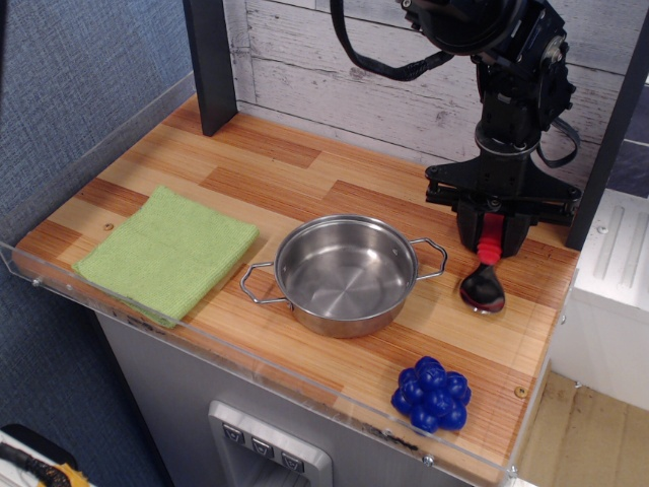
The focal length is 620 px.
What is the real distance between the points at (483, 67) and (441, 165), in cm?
9.1
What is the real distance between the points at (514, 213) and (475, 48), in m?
0.17
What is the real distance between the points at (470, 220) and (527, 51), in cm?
15.4
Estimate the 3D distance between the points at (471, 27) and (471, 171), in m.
0.18
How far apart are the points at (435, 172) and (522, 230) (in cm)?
7.3
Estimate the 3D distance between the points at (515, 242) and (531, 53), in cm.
16.4
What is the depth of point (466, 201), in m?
0.43
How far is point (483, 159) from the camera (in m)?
0.40
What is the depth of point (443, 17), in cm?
25.6
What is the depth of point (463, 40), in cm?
27.4
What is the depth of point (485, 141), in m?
0.39
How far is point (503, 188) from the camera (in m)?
0.41
